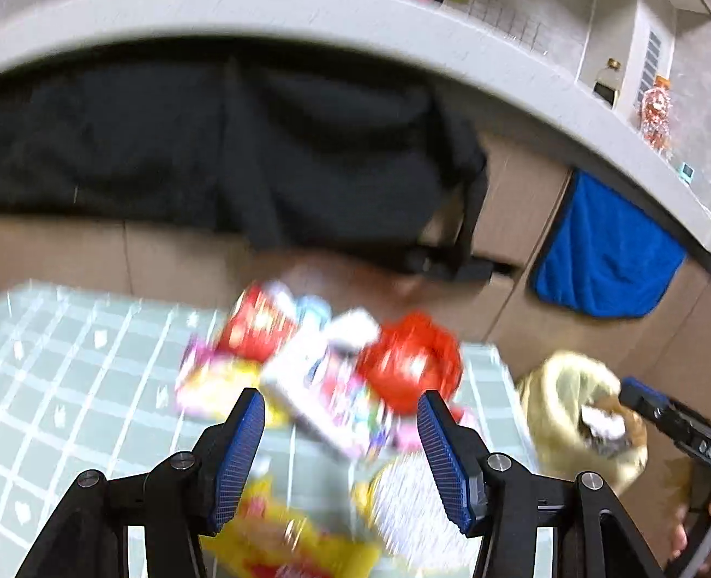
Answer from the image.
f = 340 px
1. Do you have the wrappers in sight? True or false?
True.
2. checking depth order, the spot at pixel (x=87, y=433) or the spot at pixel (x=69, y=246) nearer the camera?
spot at pixel (x=87, y=433)
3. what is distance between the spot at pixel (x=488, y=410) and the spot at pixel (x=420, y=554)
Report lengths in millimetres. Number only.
180
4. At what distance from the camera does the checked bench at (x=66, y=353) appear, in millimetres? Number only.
237
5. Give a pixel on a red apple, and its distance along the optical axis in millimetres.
Not found.
